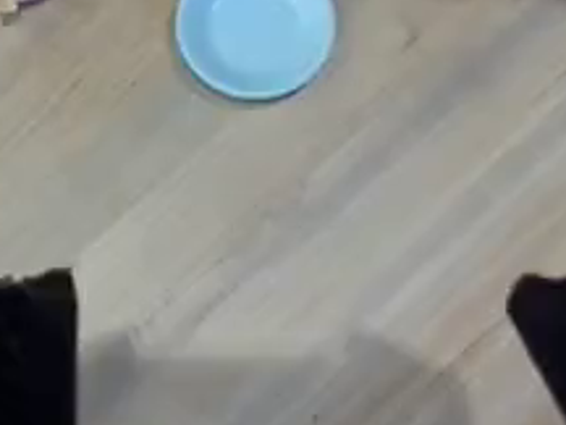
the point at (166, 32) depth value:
49.0 centimetres
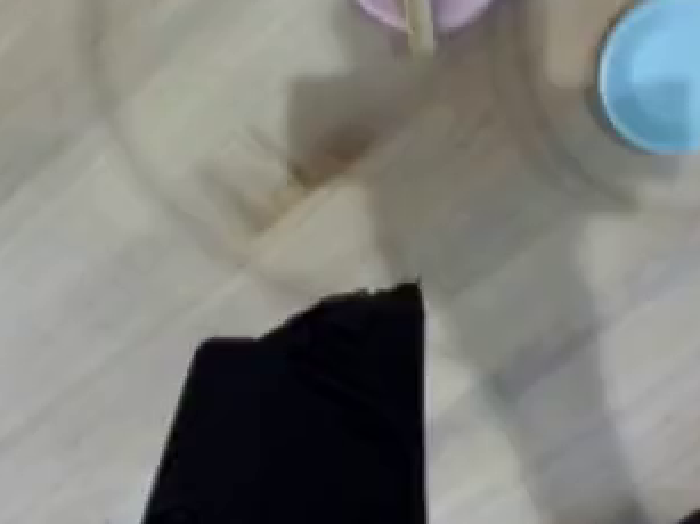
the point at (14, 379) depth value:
44.7 centimetres
